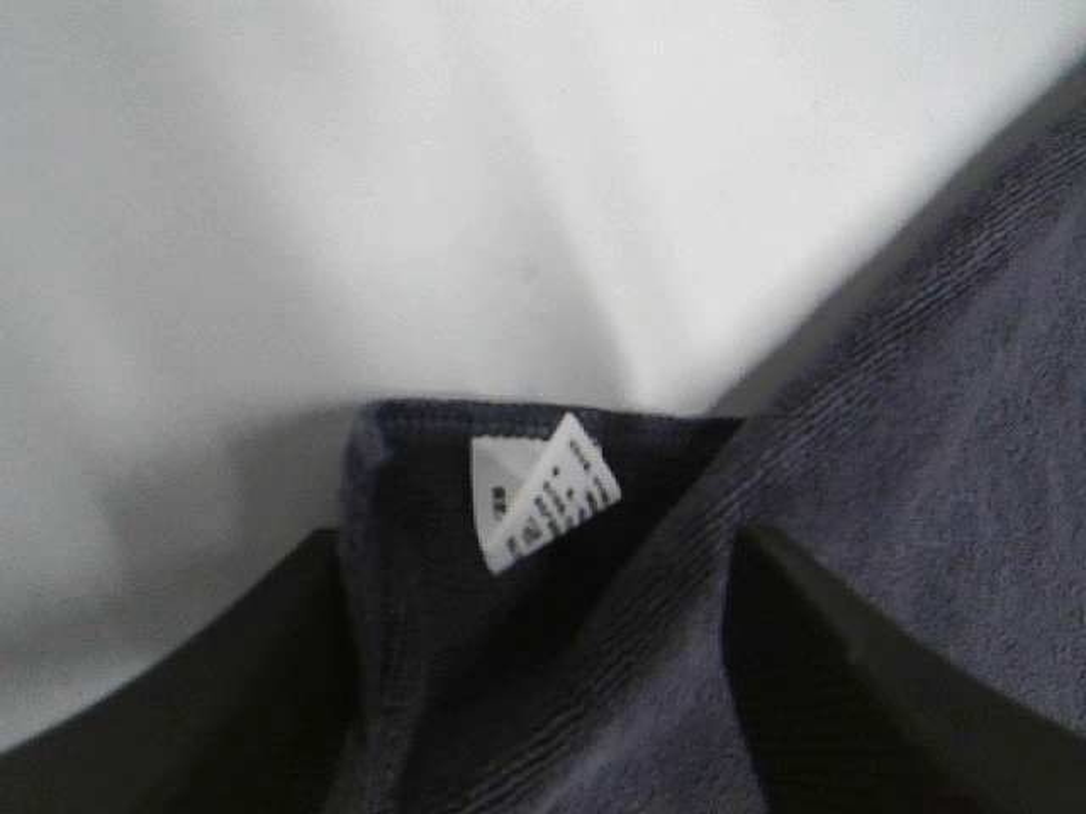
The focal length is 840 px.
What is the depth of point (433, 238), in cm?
12.9
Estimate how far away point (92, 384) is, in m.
0.11
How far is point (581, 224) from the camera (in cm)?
14.1
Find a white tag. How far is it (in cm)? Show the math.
Location: (567, 484)
Endpoints: (503, 440), (559, 535)
Span in pixels = √((559 - 503)² + (535 - 440)²) = 110 px
Real span ≈ 1.7 cm
Distance = focal length × real span / span in pixels = 840 × 1.7 / 110 = 13.0 cm
